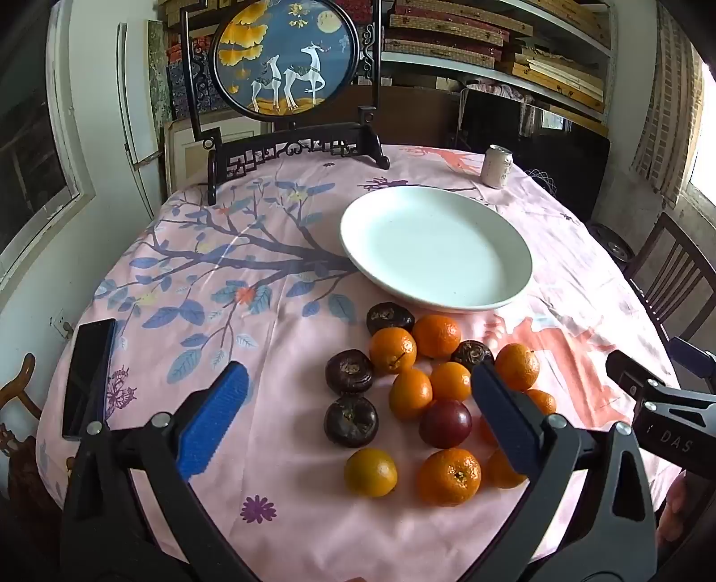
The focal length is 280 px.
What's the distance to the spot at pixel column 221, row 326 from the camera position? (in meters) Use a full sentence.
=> The camera sees the spot at pixel column 221, row 326 at a depth of 0.259 m.
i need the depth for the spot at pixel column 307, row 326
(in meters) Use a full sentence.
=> The distance from the camera to the spot at pixel column 307, row 326 is 0.264 m.
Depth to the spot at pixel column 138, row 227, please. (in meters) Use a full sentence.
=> Seen from the camera, the spot at pixel column 138, row 227 lies at a depth of 1.088 m.
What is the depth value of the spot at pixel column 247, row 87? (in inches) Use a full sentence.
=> From where the picture was taken, the spot at pixel column 247, row 87 is about 15.5 in away.
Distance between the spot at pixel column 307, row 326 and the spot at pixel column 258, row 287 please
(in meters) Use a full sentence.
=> In the real scene, the spot at pixel column 307, row 326 and the spot at pixel column 258, row 287 are separated by 0.083 m, point to point.
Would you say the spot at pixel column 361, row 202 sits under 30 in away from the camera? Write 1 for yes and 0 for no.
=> 1
